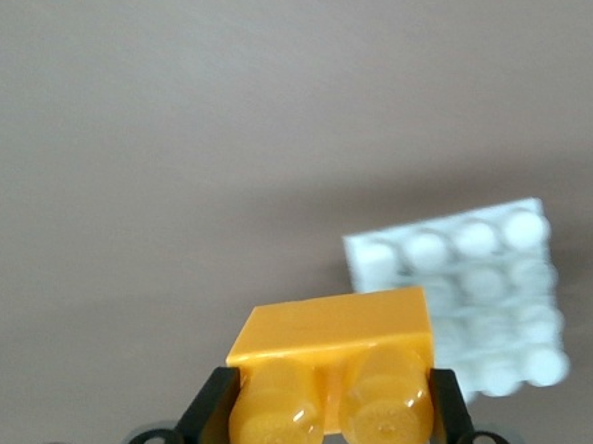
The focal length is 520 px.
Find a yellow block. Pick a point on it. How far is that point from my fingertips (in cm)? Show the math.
Where the fingertips would meet: pixel (334, 394), depth ≈ 16.4 cm
Yellow block: pixel (333, 363), depth ≈ 15.2 cm
Ahead = object depth - fingertip depth = 15.2 - 16.4 = -1.2 cm
Right of the fingertips ≈ 0.1 cm
Down from the fingertips ≈ -1.4 cm
Distance = √(ahead² + right² + down²) = √((-1.2)² + 0.1² + (-1.4)²) = 1.8 cm
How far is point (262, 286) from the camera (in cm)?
33.9
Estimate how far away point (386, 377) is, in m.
0.141
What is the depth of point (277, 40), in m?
0.313
